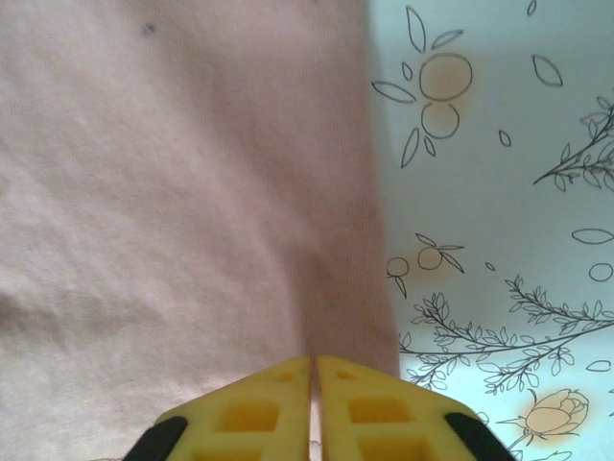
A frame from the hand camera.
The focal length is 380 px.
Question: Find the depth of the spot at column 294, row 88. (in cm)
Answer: 9.4 centimeters or so.

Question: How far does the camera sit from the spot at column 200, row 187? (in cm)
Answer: Somewhere near 10.4 centimeters.

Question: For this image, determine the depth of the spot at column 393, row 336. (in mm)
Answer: 109 millimeters.

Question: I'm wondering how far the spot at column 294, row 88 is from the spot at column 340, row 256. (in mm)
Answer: Roughly 46 millimeters.

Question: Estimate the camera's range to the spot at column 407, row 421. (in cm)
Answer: Roughly 6.6 centimeters from the viewpoint.

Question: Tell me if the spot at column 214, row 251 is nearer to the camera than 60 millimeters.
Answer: no

